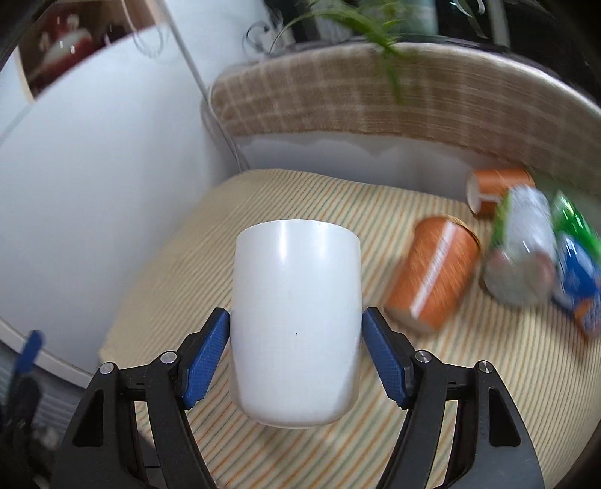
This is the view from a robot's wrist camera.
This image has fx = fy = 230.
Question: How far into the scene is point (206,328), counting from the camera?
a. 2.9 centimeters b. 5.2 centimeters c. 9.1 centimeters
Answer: c

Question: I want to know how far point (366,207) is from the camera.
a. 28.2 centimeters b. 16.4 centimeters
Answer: a

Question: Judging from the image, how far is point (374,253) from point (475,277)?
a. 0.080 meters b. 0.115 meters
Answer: b

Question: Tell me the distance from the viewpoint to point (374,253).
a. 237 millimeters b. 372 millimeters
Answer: a

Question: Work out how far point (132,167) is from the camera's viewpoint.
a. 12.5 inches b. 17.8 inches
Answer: a

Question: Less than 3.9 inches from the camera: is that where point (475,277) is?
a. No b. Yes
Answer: a

